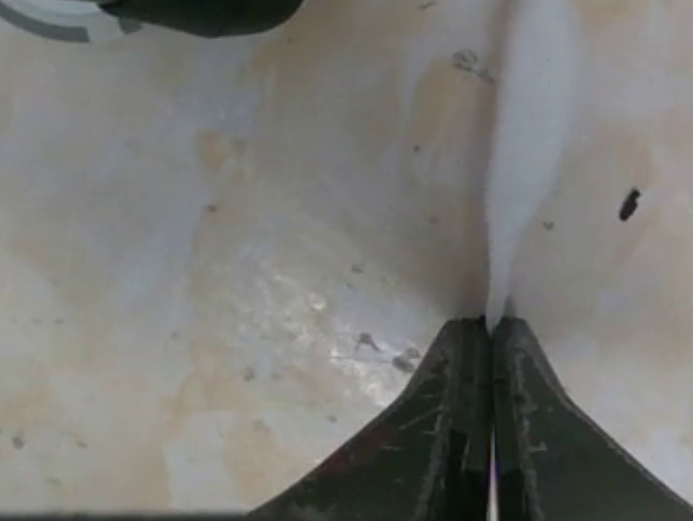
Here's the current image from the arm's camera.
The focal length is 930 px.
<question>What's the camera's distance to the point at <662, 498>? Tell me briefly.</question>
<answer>Looks like 7.6cm.</answer>
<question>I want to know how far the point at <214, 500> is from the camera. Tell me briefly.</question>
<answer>Approximately 17.4cm.</answer>
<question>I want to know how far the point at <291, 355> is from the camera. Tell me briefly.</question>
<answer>16.1cm from the camera.</answer>
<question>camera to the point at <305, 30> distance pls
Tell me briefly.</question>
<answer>13.6cm from the camera.</answer>
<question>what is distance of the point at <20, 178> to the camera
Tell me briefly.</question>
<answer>15.7cm from the camera.</answer>
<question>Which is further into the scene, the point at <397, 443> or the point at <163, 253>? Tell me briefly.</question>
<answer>The point at <163, 253>, by depth.</answer>
